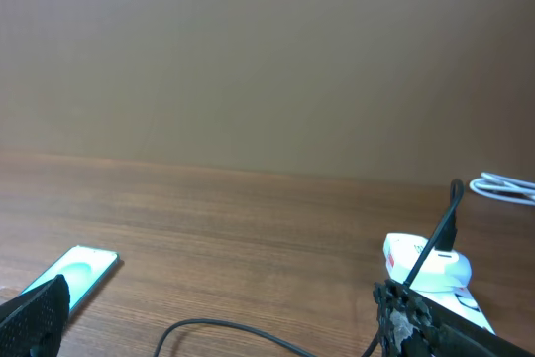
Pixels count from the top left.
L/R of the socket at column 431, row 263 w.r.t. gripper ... right
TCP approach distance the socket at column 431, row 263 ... 6.9 inches
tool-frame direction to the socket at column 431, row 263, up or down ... down
